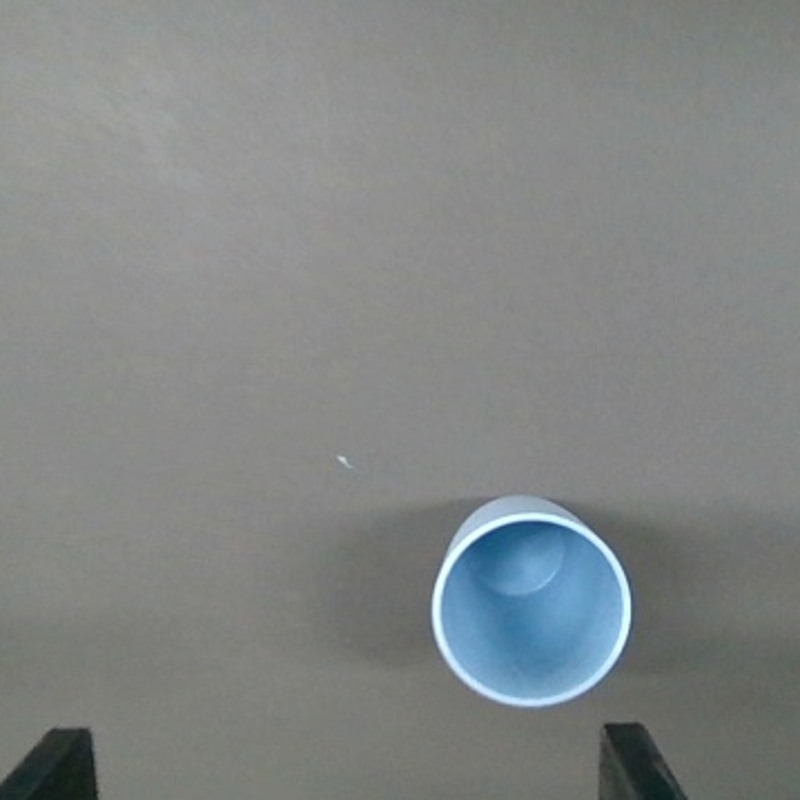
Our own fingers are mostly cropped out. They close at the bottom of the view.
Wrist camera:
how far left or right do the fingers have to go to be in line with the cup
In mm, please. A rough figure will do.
73mm right.

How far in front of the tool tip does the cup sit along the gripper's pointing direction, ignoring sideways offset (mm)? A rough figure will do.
Around 280mm.

